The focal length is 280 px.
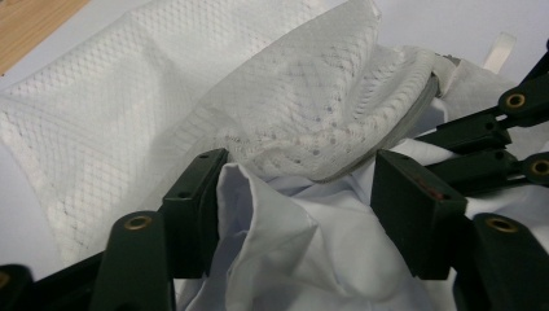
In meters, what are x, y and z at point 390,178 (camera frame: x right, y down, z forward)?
(0.036, 0.007, 0.087)

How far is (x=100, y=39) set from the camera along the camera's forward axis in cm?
25.0

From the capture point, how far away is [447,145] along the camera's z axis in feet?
0.320

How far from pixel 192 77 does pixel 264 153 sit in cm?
16.6

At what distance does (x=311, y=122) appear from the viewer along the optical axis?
0.115 meters

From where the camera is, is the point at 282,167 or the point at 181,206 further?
the point at 282,167

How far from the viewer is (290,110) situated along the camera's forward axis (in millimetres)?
121

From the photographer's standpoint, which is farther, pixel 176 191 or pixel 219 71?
pixel 219 71

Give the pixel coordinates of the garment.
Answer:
(291,259)

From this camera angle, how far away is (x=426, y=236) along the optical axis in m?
0.068

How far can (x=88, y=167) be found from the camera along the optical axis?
0.216 metres

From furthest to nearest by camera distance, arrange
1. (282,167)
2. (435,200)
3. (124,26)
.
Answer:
(124,26) > (282,167) > (435,200)

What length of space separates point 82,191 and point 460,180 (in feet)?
0.788

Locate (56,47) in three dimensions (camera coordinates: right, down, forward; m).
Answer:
(-0.200, -0.099, 0.256)

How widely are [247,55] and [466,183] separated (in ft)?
0.659

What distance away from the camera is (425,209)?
0.069m

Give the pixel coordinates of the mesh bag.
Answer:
[196, 97]

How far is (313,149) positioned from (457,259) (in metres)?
0.055

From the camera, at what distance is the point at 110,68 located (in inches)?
9.64
